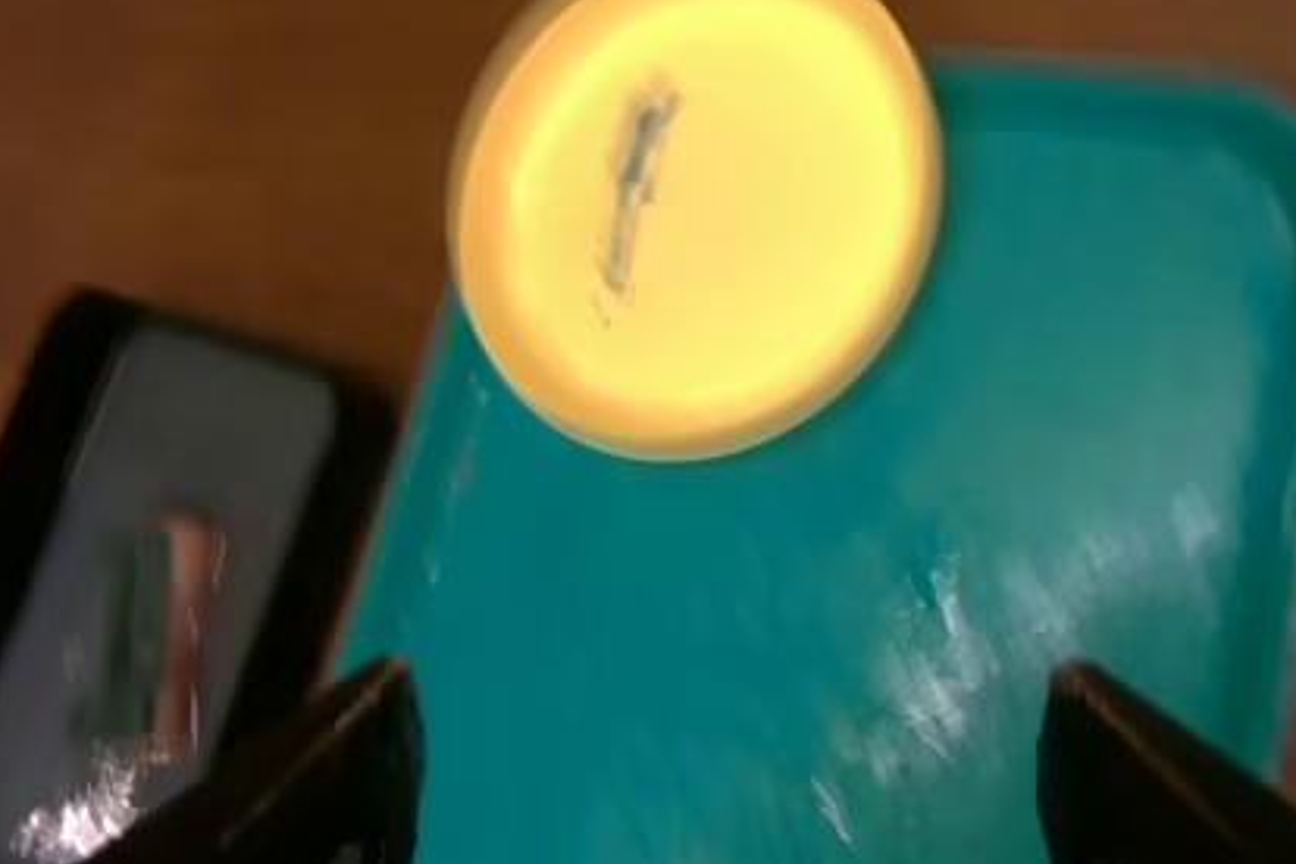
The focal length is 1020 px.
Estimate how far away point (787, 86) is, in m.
0.365
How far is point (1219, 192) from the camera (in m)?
0.309
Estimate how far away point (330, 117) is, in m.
0.472
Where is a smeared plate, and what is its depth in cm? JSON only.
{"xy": [696, 189], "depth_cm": 37.5}
